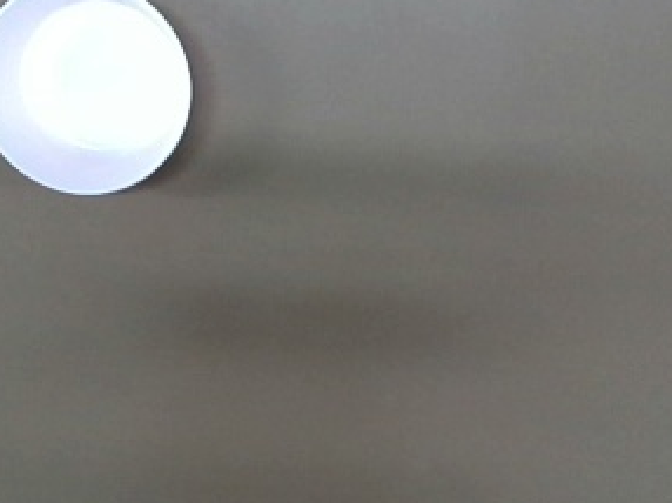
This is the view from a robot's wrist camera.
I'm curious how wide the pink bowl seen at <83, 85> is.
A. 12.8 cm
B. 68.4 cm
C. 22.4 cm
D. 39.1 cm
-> A
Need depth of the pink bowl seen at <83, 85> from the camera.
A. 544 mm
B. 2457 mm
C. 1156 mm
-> A
